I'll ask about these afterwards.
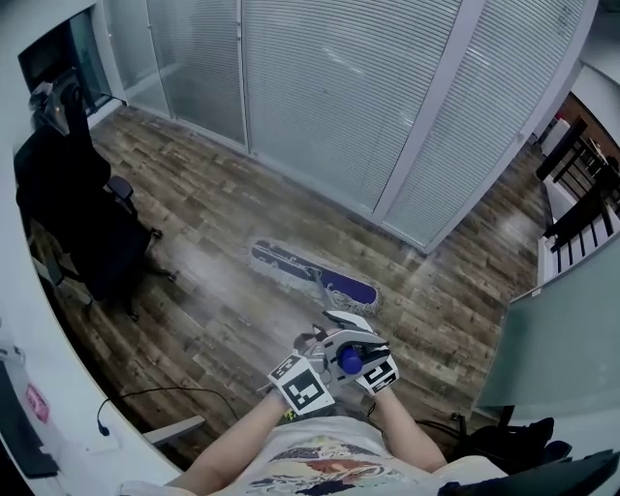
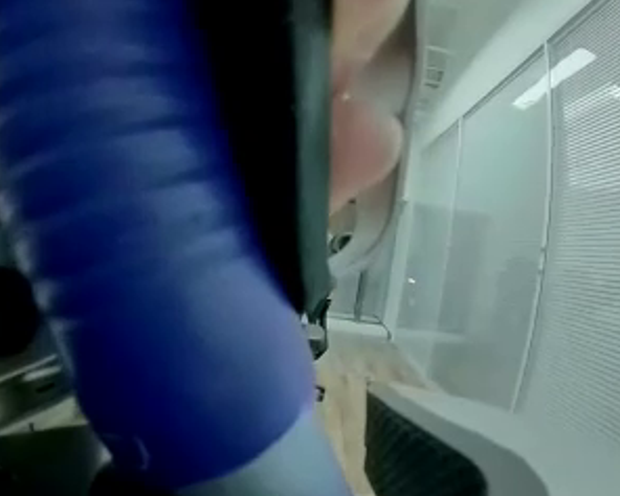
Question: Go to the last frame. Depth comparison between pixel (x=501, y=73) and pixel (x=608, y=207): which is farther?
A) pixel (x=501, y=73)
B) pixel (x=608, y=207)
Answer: A) pixel (x=501, y=73)

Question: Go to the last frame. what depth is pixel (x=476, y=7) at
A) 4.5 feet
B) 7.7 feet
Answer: B) 7.7 feet

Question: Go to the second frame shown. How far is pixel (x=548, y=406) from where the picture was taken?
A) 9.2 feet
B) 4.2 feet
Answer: B) 4.2 feet

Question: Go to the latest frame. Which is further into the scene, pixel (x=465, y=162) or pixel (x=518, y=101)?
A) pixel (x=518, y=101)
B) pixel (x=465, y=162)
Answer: B) pixel (x=465, y=162)

